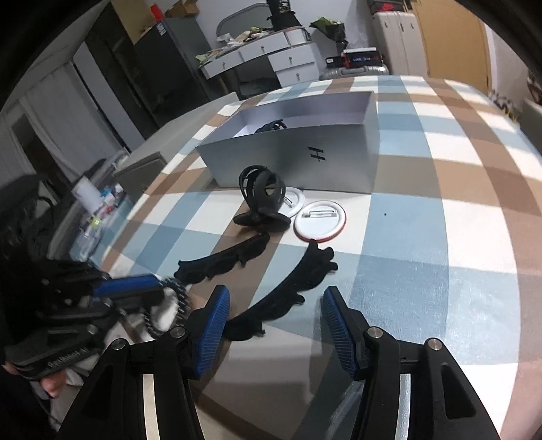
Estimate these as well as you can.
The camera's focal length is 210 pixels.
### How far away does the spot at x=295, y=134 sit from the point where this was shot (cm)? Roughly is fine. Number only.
16

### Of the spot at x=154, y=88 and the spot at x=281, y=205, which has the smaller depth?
spot at x=281, y=205

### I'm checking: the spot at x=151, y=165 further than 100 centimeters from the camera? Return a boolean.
False

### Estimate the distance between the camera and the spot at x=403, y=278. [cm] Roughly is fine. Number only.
11

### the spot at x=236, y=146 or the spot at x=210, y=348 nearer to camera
spot at x=210, y=348

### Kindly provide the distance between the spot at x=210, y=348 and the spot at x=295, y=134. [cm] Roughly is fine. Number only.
15

